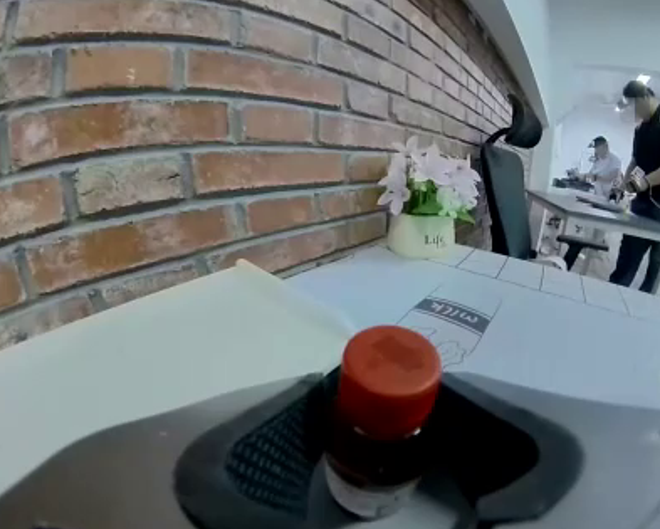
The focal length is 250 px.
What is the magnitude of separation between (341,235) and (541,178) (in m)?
2.61

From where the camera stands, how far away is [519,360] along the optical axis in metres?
0.19

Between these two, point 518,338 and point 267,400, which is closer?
point 267,400

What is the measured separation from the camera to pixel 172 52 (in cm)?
19.9

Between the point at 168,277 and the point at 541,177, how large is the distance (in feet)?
9.45

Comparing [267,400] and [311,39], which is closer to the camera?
[267,400]

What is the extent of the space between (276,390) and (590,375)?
27.0 cm

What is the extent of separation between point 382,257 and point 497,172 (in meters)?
0.61

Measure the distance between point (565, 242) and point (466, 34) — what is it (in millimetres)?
956

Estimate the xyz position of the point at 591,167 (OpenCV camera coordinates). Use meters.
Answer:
(3.181, -1.192, 1.999)

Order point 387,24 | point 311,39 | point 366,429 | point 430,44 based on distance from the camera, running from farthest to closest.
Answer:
point 430,44, point 387,24, point 311,39, point 366,429

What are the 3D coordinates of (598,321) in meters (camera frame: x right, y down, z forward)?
(0.327, 0.078, 0.207)

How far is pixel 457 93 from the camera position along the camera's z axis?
1.950 feet

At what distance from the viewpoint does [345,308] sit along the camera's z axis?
0.976 feet

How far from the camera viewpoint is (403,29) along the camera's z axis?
38.9 centimetres

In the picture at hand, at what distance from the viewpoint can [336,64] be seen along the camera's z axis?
0.33m

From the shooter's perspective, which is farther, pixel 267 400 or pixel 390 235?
pixel 390 235

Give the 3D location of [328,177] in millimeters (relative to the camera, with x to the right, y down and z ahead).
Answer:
(-5, -137, 386)

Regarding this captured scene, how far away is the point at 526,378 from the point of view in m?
0.17

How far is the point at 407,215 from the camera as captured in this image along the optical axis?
40.5cm

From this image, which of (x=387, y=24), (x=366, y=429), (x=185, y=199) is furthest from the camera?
(x=387, y=24)

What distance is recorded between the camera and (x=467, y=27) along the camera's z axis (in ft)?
1.79

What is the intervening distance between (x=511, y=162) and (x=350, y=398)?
3.718ft
